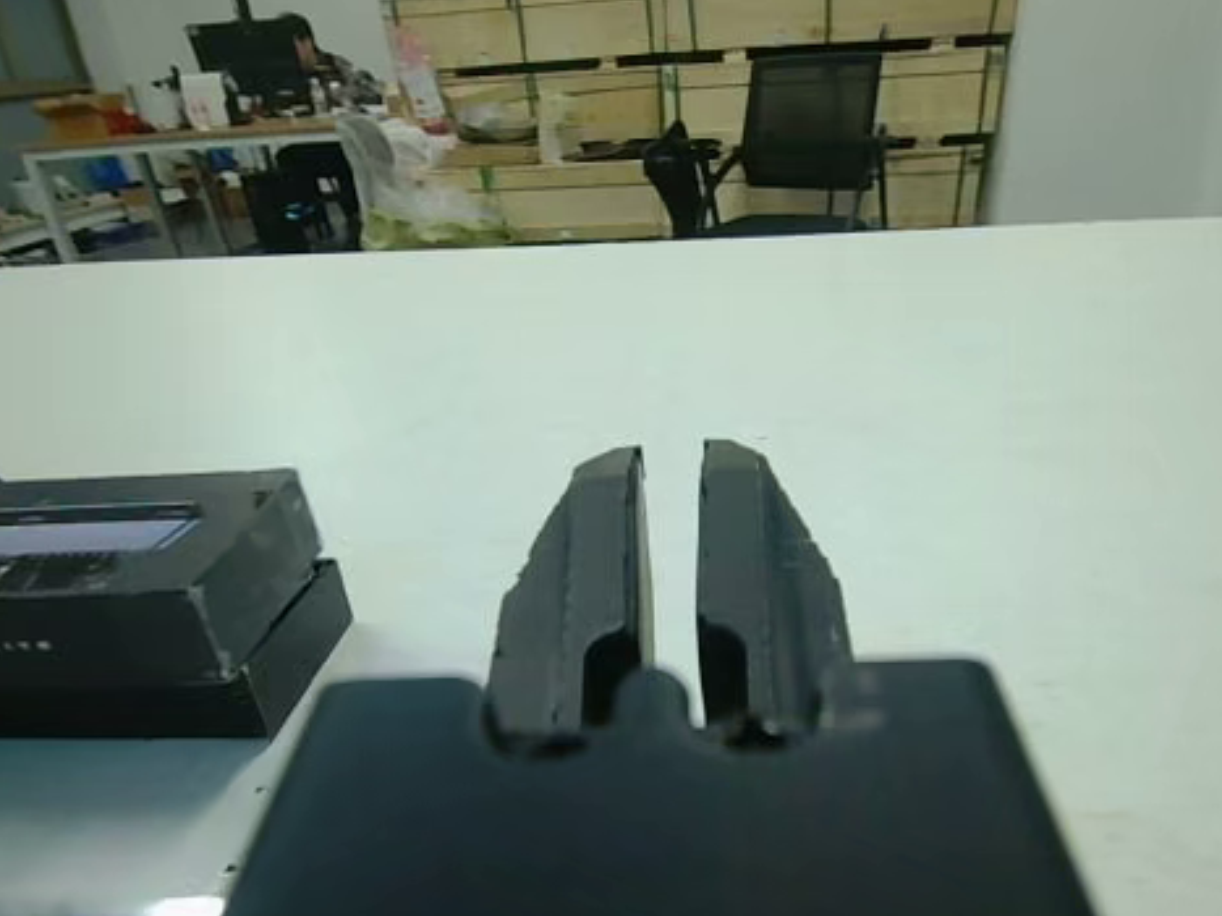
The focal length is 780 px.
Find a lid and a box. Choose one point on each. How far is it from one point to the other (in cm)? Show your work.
Lid: at (56, 561), depth ≈ 17.1 cm
Box: at (111, 684), depth ≈ 17.4 cm
Difference across the image ≈ 3.0 cm
Depth difference = 17.4 - 17.1 = 0.3 cm
Total distance = sqrt(difference across the image^2 + depth difference^2) = sqrt(3.0^2 + 0.3^2) = 3.0 cm
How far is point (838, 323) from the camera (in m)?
0.450
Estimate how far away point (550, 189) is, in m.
2.732
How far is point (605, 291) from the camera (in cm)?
54.5
